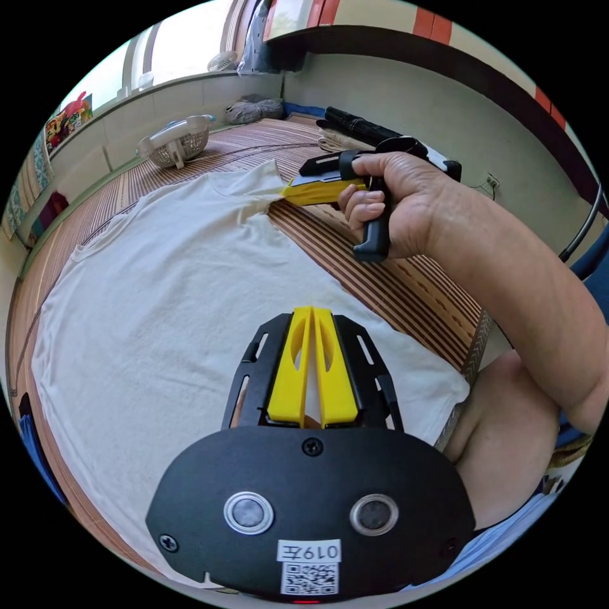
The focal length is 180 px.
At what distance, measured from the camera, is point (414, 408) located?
0.198 m

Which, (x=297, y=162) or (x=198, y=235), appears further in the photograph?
(x=297, y=162)

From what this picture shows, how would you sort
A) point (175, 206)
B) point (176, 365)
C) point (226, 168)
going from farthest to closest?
point (226, 168), point (175, 206), point (176, 365)

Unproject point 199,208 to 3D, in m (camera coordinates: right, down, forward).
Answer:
(-0.226, -0.213, 0.301)

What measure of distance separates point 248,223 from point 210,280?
0.129 meters

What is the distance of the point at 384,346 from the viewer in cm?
23.1

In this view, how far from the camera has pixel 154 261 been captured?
0.770 feet

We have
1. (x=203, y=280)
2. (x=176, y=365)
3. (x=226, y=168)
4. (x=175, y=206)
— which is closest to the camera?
(x=176, y=365)

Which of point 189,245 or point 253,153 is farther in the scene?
point 253,153

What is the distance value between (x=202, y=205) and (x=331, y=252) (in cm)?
29.3

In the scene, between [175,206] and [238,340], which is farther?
[175,206]

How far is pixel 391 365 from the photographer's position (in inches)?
8.69

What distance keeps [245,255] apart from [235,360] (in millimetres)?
162

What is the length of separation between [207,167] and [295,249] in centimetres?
51.3

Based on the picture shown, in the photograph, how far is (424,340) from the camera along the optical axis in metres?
0.248

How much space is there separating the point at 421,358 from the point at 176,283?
38.1 centimetres

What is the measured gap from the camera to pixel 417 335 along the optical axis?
0.823 ft

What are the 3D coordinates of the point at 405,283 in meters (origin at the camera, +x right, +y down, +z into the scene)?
(0.174, -0.047, 0.288)

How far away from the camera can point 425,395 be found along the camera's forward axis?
0.675 feet

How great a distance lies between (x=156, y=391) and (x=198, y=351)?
0.084 m

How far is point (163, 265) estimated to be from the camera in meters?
0.235

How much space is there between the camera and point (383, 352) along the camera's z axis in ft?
0.747

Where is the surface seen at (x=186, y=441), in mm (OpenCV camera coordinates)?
(-152, 165, 158)
